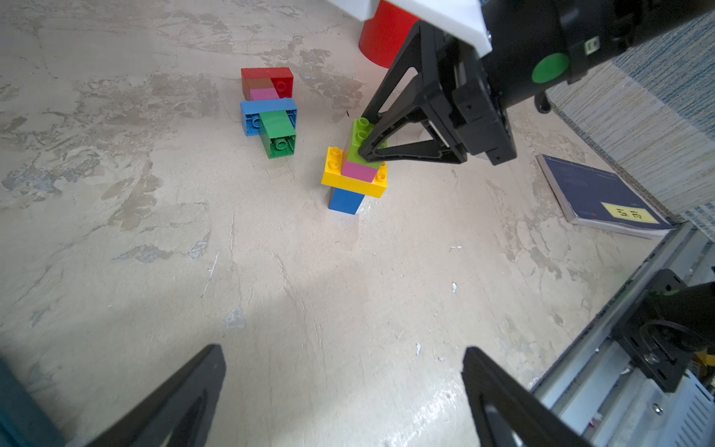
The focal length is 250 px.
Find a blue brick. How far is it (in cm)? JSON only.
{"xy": [346, 200], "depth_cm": 26.7}
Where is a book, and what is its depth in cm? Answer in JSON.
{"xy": [599, 202], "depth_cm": 40.8}
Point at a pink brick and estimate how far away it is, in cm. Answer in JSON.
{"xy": [259, 94], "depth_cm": 29.9}
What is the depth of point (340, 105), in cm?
37.3
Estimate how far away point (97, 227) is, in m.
0.21
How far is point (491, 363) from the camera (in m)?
0.08
